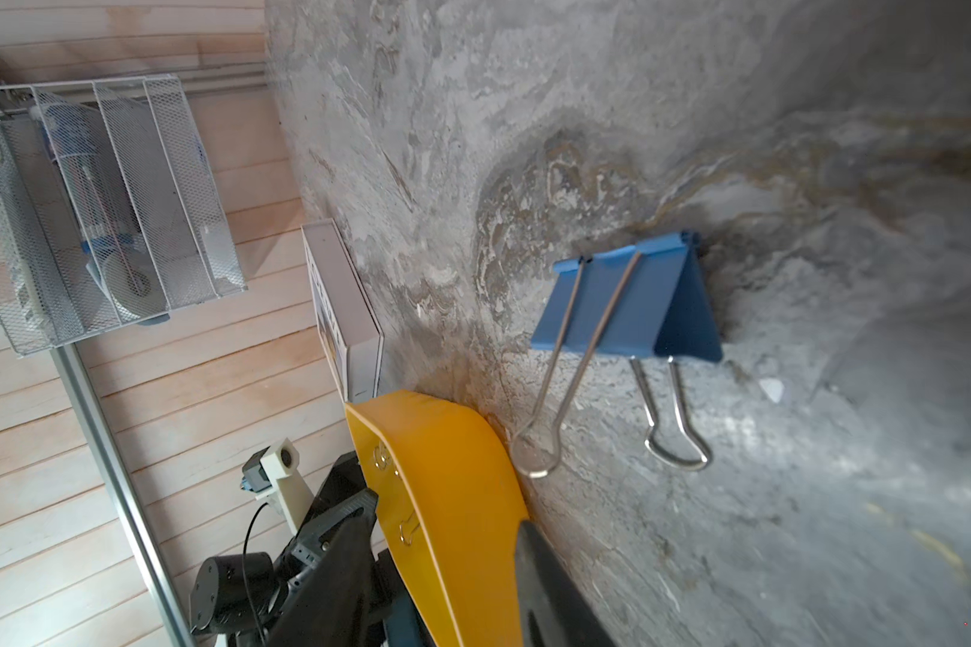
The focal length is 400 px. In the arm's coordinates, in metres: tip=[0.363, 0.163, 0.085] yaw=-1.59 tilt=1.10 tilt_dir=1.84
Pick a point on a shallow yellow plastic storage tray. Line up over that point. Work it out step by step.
Shallow yellow plastic storage tray: at (431, 452)
Where the gripper would land: (677, 403)
Gap right in the image: about -0.077 m
Gap up in the image: about -0.105 m
Image right, in the arm's axes = (cos(yaw), sin(yaw)) = (cos(-1.59), sin(-1.59)) = (-0.019, -1.000)
Image up, in the arm's axes = (-sin(yaw), cos(yaw)) = (1.000, -0.019)
Move = gap right * image right + gap up * image up = -0.077 * (-0.019, -1.000) + (-0.105) * (1.000, -0.019) = (-0.104, 0.079) m
Goal = tip + move = (0.363, 0.163) + (-0.104, 0.079) = (0.259, 0.242) m
Distance to move = sqrt((-0.104)^2 + 0.079^2) = 0.131 m
Already lined up (within 0.02 m)? 0.131 >= 0.02, so no
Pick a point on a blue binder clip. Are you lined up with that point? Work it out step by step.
Blue binder clip: at (627, 305)
Where the gripper would land: (677, 403)
Gap right in the image: about -0.018 m
Gap up in the image: about 0.029 m
Image right, in the arm's axes = (cos(yaw), sin(yaw)) = (cos(-1.59), sin(-1.59)) = (-0.019, -1.000)
Image up, in the arm's axes = (-sin(yaw), cos(yaw)) = (1.000, -0.019)
Move = gap right * image right + gap up * image up = -0.018 * (-0.019, -1.000) + 0.029 * (1.000, -0.019) = (0.029, 0.017) m
Goal = tip + move = (0.363, 0.163) + (0.029, 0.017) = (0.392, 0.180) m
Distance to move = sqrt(0.029^2 + 0.017^2) = 0.034 m
Lined up (within 0.02 m)? 0.034 >= 0.02, so no
